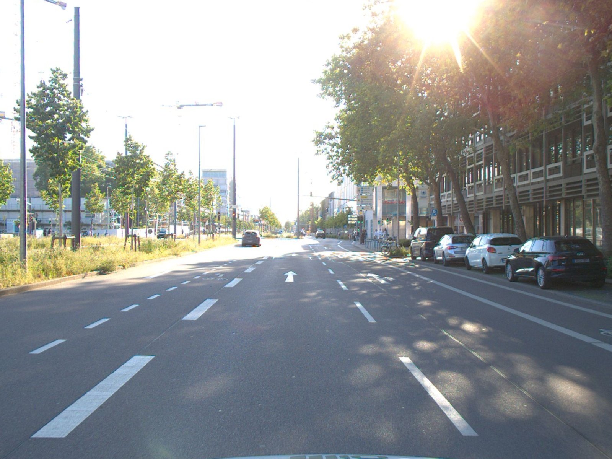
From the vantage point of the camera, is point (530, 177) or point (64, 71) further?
point (530, 177)

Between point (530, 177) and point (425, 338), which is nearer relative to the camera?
point (425, 338)

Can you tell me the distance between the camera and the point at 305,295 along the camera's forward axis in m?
14.4

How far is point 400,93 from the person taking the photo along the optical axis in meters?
33.3

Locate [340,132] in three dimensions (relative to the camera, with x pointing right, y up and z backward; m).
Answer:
(2.57, 6.80, -45.17)

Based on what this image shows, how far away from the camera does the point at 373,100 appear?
32.0 m

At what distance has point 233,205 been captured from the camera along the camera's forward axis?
74.9 meters

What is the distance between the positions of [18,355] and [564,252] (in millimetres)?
14577

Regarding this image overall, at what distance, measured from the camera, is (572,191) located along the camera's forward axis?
124 feet

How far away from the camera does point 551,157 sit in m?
42.8

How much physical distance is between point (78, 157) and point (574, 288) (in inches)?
631

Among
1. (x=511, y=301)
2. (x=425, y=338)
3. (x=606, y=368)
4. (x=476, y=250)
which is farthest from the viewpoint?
(x=476, y=250)

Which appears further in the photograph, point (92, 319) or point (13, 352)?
point (92, 319)

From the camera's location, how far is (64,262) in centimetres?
1750

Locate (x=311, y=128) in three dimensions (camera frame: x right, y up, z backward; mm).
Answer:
(502, 8225, -52767)

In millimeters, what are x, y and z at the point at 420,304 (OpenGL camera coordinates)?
(2437, -1515, -13161)

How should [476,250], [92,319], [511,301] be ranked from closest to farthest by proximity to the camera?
1. [92,319]
2. [511,301]
3. [476,250]

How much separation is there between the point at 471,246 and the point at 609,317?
561 inches

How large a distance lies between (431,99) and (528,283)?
11911mm

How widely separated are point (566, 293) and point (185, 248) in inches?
1037

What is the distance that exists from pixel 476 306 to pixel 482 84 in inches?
669

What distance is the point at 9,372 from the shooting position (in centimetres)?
637

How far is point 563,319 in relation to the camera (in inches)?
441
